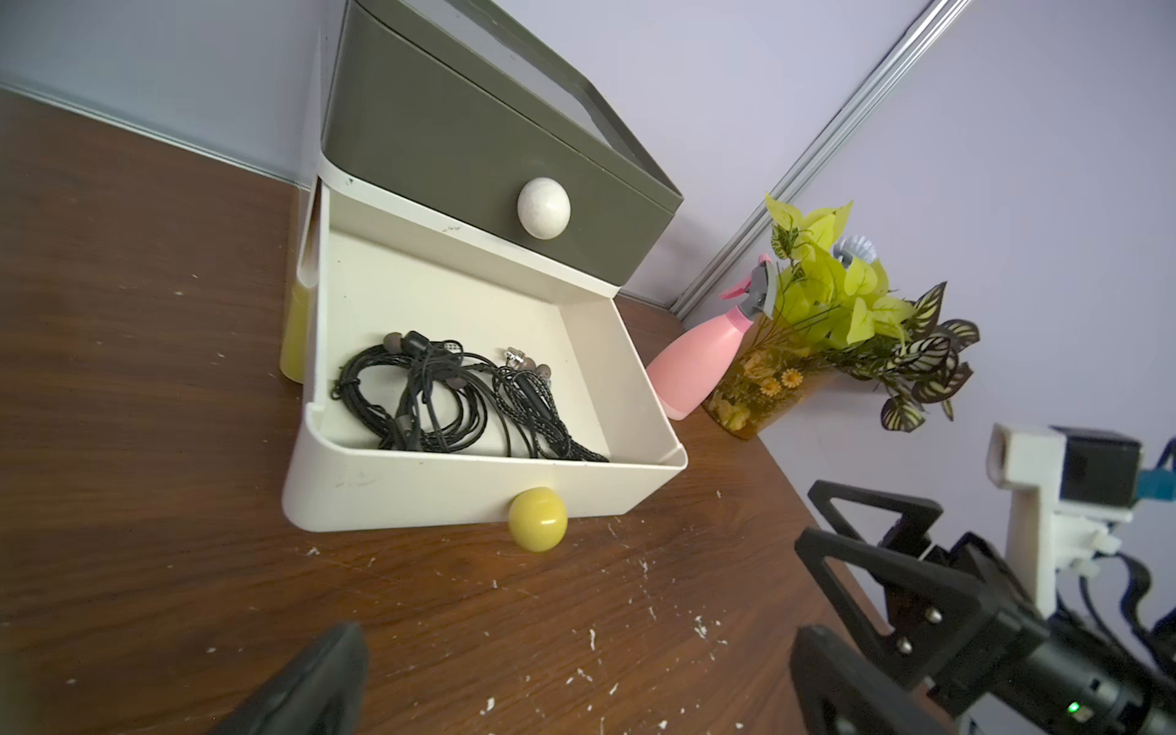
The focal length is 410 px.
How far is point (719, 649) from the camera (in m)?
0.352
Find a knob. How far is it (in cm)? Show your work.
Pixel: (545, 207)
Edges: (518, 216), (569, 199)
Span in the image = sqrt((569 - 518)^2 + (216 - 199)^2) = 54 px
Real span: about 2.9 cm
Depth = focal length * real span / span in the image = 410 * 2.9 / 54 = 22.0 cm
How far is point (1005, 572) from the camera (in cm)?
22.9
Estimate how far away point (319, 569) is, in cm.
22.2
